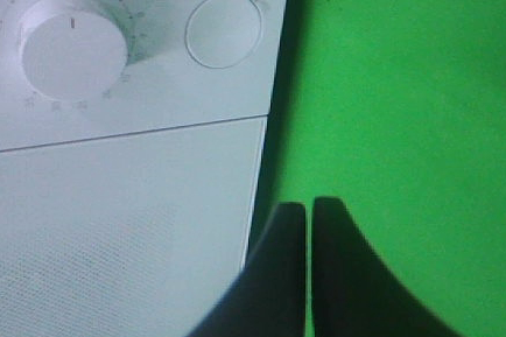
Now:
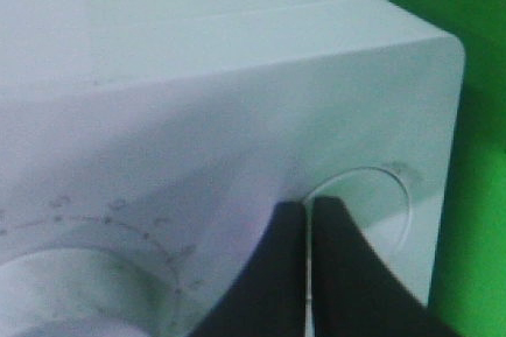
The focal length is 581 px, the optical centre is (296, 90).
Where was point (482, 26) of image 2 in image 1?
out of view
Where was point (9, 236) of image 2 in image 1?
out of view
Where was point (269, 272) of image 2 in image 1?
on the gripper
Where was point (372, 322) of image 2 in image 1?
on the gripper
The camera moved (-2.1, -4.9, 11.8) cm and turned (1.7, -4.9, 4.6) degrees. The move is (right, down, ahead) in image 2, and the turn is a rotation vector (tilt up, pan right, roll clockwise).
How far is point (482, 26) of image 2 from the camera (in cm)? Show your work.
In image 1: out of view, so can't triangulate
Estimated depth ≈ 14.1 cm
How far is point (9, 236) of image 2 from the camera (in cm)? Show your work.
In image 1: out of view, so can't triangulate
Estimated depth ≈ 9.4 cm
